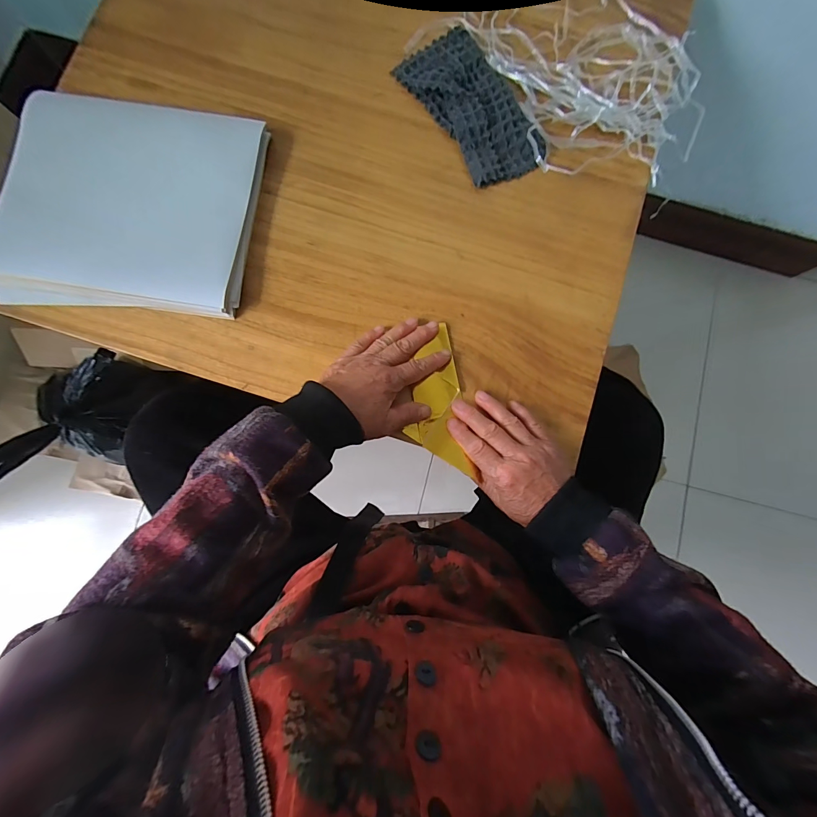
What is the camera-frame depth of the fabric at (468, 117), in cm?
41.1
